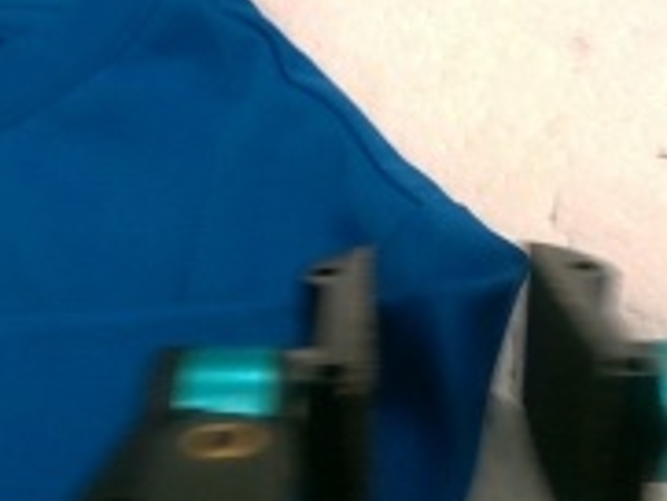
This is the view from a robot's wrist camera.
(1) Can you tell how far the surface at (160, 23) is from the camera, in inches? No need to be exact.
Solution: 6
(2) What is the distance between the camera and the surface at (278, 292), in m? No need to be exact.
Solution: 0.11
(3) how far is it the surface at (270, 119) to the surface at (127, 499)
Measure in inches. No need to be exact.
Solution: 3
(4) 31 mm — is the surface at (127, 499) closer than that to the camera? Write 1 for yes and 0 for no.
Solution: 0
